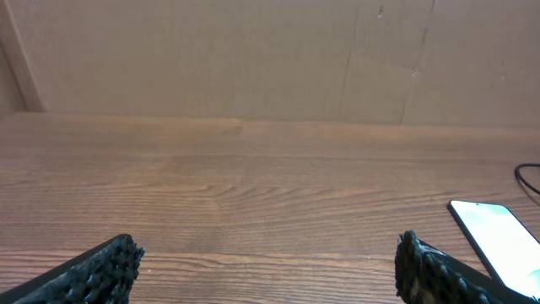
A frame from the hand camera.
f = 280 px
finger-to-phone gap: 357 mm
